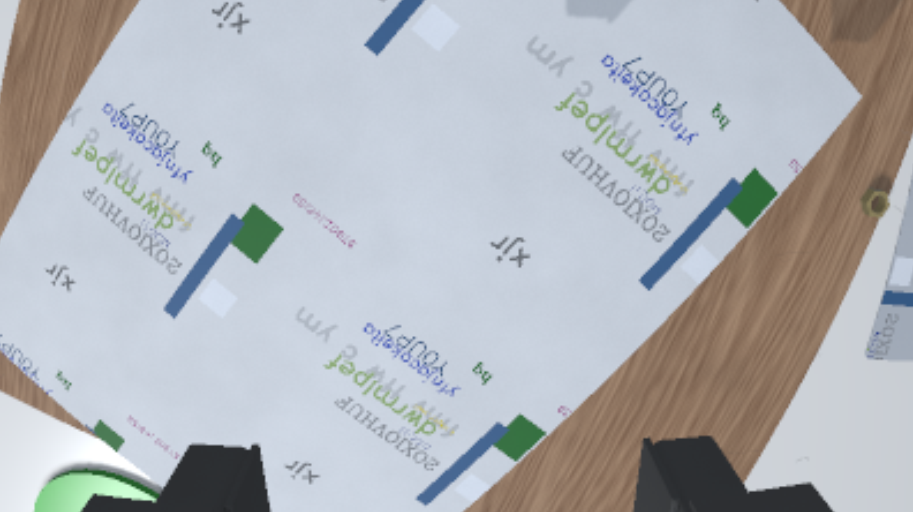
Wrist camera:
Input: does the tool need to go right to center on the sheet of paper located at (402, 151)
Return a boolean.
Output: False
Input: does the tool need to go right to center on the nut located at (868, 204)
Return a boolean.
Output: True
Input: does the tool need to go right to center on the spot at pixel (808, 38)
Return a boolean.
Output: True
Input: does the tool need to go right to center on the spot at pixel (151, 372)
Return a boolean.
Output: False
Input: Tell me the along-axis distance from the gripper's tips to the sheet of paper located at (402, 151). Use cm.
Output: Around 10.5 cm
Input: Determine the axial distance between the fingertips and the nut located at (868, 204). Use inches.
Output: Around 3.7 in
